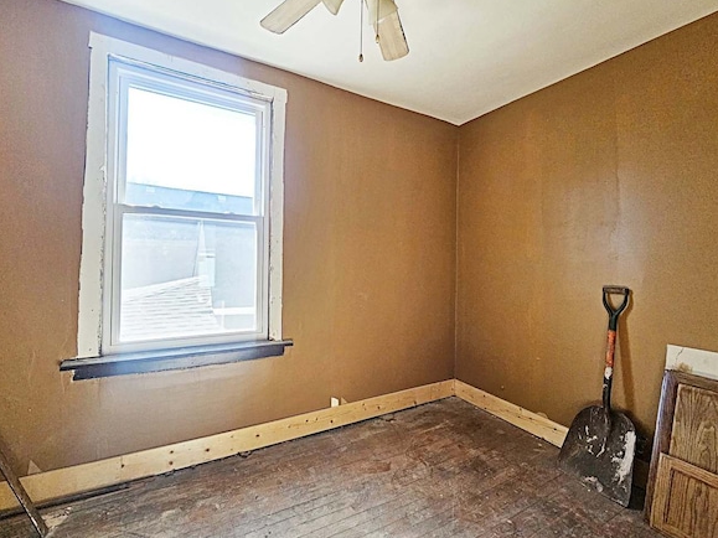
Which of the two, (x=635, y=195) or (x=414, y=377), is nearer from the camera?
(x=635, y=195)

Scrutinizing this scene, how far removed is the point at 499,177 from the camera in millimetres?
3065

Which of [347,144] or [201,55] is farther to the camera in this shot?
[347,144]

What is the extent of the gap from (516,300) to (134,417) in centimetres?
275

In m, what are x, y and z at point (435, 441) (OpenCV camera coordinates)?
(0.54, 1.22, 2.62)

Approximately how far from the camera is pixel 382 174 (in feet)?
9.85

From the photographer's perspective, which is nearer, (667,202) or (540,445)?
(667,202)

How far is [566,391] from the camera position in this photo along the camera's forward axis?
2597 millimetres

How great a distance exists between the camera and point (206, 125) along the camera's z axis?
89.8 inches

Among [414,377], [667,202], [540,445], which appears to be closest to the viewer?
[667,202]

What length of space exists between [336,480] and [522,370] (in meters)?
1.65

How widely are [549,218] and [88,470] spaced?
10.8ft

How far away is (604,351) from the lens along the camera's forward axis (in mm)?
2397

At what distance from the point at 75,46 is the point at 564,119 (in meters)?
3.05

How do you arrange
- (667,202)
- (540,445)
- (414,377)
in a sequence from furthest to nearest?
(414,377) > (540,445) > (667,202)

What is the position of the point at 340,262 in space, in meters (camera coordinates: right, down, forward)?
(-0.15, -0.06, 2.80)

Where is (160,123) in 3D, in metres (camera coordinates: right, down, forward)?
(-1.21, -0.89, 2.14)

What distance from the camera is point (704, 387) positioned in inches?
72.8

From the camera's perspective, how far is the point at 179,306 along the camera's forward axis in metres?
2.21

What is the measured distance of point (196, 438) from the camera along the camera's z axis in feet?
7.34

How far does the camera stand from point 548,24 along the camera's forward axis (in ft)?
6.54

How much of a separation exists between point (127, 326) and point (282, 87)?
185 cm

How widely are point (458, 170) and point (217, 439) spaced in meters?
2.97
